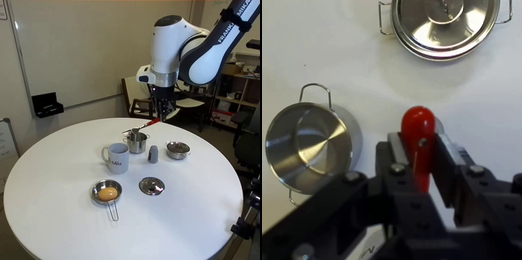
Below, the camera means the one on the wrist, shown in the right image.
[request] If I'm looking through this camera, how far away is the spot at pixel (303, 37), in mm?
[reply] 385 millimeters
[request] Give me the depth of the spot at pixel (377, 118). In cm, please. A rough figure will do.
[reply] 38 centimeters
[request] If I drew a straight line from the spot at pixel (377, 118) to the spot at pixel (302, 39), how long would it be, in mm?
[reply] 138 millimeters
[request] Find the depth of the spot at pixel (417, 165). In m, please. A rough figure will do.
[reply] 0.17 meters
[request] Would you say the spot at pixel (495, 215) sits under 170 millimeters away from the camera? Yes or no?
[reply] yes
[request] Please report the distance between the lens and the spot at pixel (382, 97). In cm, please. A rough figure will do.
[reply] 38 centimeters
